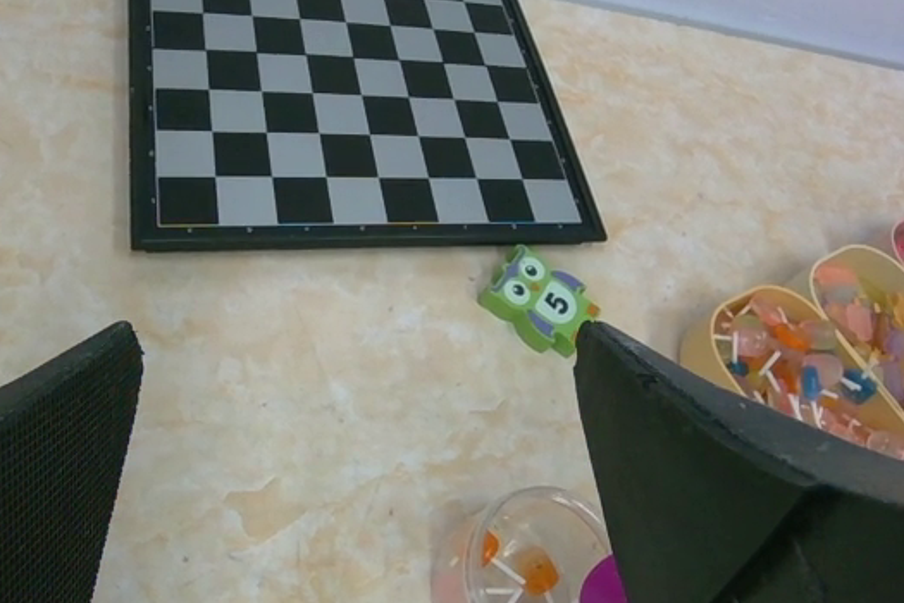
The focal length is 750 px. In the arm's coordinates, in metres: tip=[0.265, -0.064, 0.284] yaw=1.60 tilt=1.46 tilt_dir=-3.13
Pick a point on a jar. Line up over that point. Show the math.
Jar: pixel (520, 579)
Going straight down, the gripper lands at: (231, 577)
Offset right in the picture ~ 0.150 m
Offset up in the picture ~ 0.004 m
Picture right, in the arm's axes = (cos(yaw), sin(yaw)) = (cos(1.60), sin(1.60)) = (-0.029, 1.000)
Picture up, in the arm's axes = (-sin(yaw), cos(yaw)) = (-1.000, -0.029)
Move = offset right * picture right + offset up * picture up = 0.150 * (-0.029, 1.000) + 0.004 * (-1.000, -0.029) = (-0.008, 0.150) m
Target = tip + move = (0.265, -0.064) + (-0.008, 0.150) = (0.257, 0.086) m
Length of the move = sqrt((-0.008)**2 + 0.150**2) = 0.150 m
Already lined up (within 0.02 m)? 0.150 >= 0.02, so no
